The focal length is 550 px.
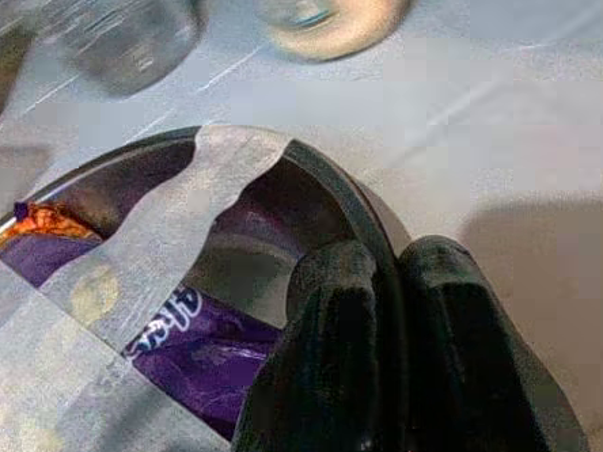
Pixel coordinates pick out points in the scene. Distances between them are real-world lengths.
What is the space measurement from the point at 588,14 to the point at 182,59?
177mm

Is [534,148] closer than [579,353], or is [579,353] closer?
[579,353]

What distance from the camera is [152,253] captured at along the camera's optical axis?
0.150 m

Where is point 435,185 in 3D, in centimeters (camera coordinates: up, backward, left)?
(1.2, -15.6, -3.8)

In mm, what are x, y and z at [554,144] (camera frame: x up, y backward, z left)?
(22, -144, -68)

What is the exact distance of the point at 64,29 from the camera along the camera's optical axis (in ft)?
0.777

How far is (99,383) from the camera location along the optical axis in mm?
133

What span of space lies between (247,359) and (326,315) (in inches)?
2.42

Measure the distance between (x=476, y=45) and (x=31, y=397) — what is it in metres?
0.166

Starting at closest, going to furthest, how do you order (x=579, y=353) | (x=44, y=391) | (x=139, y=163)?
(x=579, y=353) → (x=44, y=391) → (x=139, y=163)

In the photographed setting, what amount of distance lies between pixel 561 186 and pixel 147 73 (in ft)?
0.631

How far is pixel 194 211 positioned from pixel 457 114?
84 millimetres

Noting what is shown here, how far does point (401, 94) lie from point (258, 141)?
64mm

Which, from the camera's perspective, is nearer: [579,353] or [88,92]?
[579,353]

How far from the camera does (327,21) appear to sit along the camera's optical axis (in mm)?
195

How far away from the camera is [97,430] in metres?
0.129

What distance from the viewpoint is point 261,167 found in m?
0.143

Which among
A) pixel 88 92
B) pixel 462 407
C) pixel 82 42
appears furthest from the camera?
pixel 88 92

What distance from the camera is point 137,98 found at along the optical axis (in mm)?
270

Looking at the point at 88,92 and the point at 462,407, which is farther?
the point at 88,92

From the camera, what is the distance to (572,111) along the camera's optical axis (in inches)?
5.82

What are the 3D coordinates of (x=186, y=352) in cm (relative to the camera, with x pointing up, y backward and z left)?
(-3.0, -13.3, 2.7)

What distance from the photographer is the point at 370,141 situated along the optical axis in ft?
0.589
